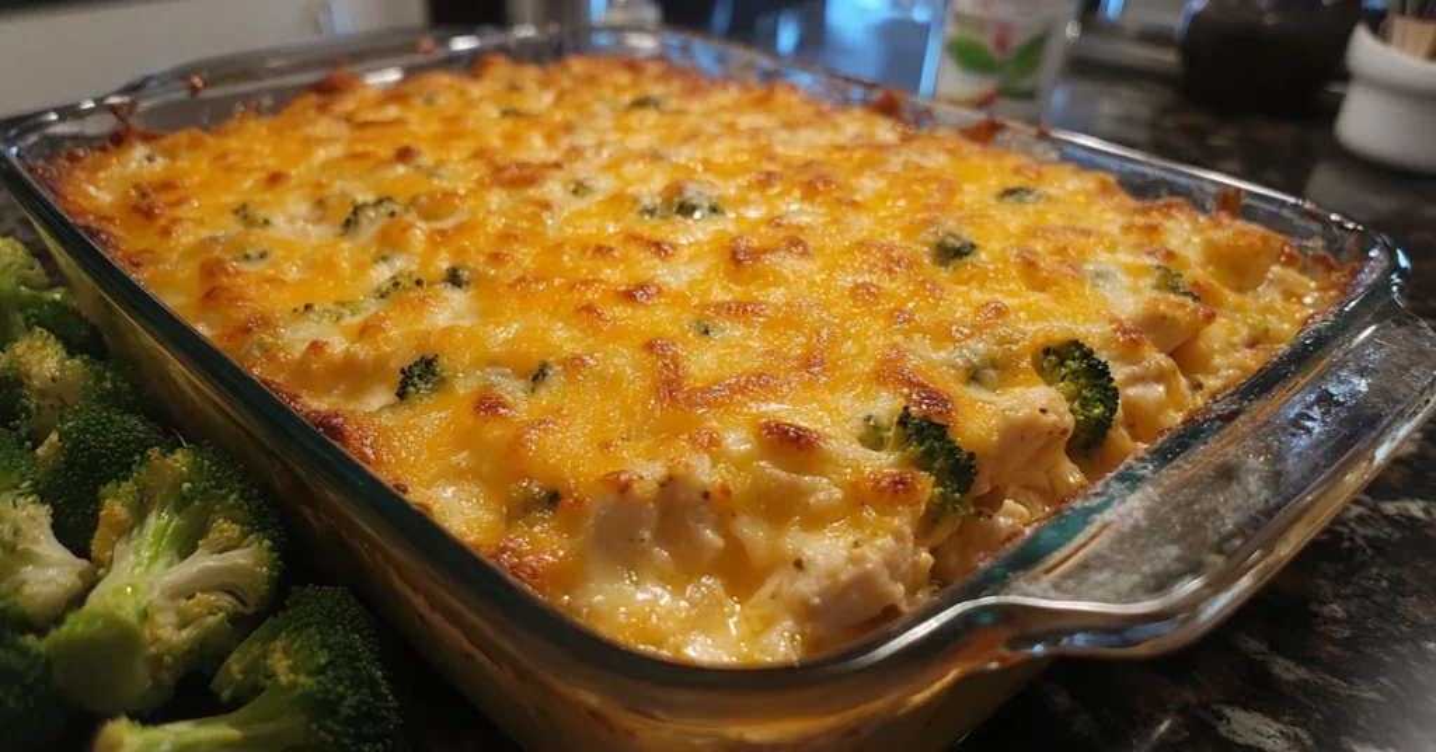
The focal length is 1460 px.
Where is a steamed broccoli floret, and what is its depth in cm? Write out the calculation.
Position in the image: (167, 580)
Edge pixels: (90, 706), (236, 467)
Size in pixels = sqrt((236 - 90)^2 + (706 - 467)^2) = 280 px
True size: about 5.5 cm
Distance from the camera = focal length * true size / size in pixels = 1460 * 5.5 / 280 = 28.7 cm
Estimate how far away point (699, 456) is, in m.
0.287
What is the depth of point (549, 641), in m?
0.238
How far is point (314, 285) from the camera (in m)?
0.363
